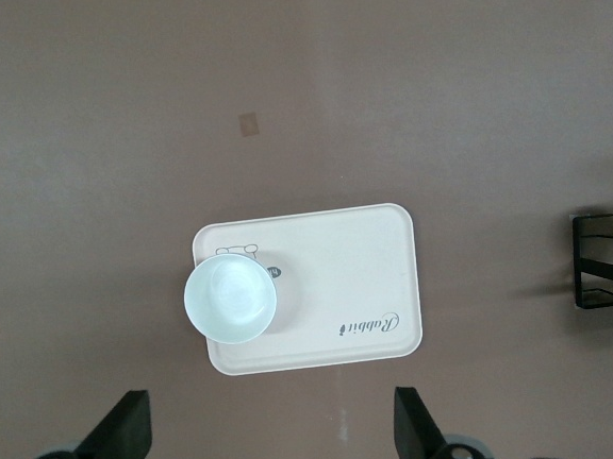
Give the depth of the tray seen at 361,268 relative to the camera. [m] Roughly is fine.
~0.58 m.

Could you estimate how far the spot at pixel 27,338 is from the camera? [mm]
~589 mm.

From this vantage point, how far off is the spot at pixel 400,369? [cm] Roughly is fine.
~59 cm.

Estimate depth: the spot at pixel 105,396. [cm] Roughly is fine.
~60 cm.

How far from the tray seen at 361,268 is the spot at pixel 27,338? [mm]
~498 mm.

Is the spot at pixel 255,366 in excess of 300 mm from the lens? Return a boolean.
True

